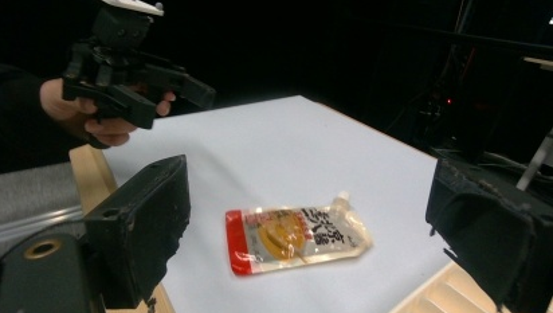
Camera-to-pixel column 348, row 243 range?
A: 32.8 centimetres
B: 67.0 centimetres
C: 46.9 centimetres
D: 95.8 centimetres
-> A
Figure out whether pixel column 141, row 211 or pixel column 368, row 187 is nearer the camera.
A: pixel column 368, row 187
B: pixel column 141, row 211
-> B
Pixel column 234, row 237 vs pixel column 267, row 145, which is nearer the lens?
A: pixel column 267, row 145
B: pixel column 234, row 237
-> B
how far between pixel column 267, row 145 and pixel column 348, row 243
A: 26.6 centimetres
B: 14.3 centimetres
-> A
